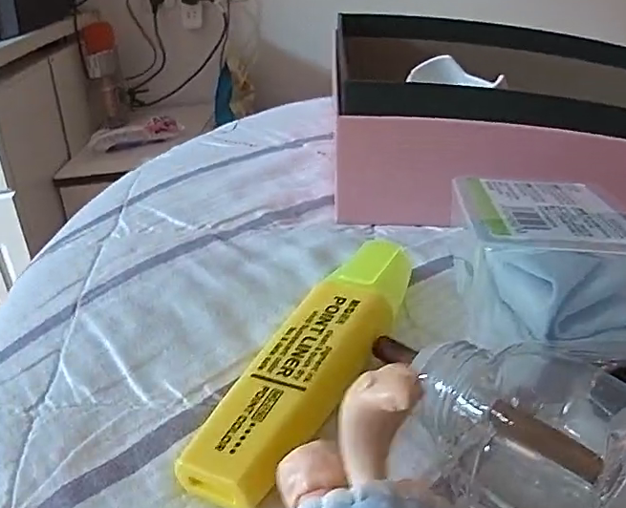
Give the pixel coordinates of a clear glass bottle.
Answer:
(535, 444)

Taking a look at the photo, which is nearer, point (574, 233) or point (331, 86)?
point (574, 233)

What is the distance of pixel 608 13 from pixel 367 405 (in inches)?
59.49

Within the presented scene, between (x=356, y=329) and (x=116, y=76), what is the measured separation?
51.65 inches

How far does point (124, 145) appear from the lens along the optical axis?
1.18 metres

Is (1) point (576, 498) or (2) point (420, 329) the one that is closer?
(1) point (576, 498)

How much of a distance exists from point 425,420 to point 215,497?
0.05 m

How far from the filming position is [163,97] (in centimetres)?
139.7

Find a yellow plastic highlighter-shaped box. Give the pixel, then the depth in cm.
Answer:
(294, 377), 13.9 cm

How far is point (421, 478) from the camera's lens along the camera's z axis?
0.12 meters

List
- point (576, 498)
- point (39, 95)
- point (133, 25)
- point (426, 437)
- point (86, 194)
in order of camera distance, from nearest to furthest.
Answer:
point (576, 498), point (426, 437), point (39, 95), point (86, 194), point (133, 25)

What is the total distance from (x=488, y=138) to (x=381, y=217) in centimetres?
5.4

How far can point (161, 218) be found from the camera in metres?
0.24

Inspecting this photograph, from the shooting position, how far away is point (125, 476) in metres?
0.12

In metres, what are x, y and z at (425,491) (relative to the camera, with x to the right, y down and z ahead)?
(0.021, 0.042, 0.099)

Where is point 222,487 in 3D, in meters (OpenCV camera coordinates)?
(-0.019, 0.048, 0.115)

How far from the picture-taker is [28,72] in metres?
1.00

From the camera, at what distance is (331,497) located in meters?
0.10

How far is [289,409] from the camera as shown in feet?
0.42
